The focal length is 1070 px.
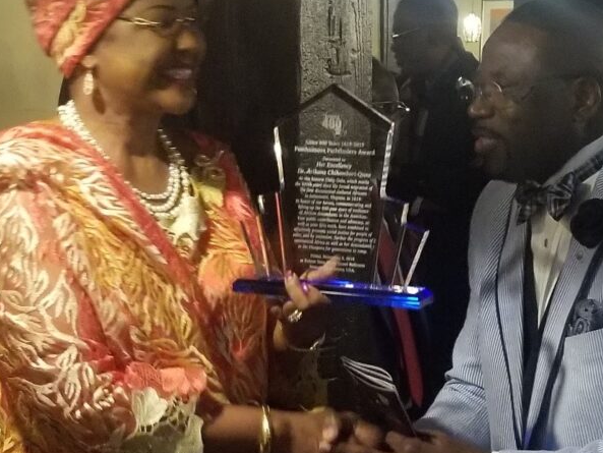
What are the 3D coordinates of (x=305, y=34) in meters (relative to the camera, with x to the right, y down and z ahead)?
(0.01, -0.31, 1.71)

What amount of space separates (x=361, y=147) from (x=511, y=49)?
31 cm

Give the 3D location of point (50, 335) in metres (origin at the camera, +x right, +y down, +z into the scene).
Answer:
(-0.30, 0.13, 1.32)

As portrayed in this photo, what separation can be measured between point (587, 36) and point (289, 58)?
471mm

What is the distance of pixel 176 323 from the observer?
1.43 metres

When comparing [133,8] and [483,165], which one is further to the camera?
[483,165]

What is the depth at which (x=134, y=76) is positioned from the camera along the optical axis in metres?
1.44

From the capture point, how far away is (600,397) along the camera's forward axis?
1.45 m

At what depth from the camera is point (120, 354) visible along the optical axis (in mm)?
1373

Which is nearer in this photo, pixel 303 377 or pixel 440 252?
pixel 303 377

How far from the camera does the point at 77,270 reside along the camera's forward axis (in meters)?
1.36

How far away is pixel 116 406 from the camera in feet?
4.30

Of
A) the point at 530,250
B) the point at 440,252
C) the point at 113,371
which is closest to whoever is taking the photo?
the point at 113,371

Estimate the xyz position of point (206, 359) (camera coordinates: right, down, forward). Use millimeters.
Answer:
(-126, 178, 1454)

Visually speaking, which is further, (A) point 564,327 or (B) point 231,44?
(B) point 231,44

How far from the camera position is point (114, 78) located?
4.77 feet

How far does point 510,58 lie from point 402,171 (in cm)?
118

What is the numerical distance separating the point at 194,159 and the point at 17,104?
2.46m

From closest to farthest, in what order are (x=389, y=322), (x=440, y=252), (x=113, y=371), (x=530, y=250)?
(x=113, y=371) → (x=530, y=250) → (x=389, y=322) → (x=440, y=252)

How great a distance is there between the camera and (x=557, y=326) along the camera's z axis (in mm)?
1489

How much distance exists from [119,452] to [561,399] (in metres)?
0.61

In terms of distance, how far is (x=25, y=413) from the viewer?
4.63 ft

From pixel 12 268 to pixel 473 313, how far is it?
2.48ft
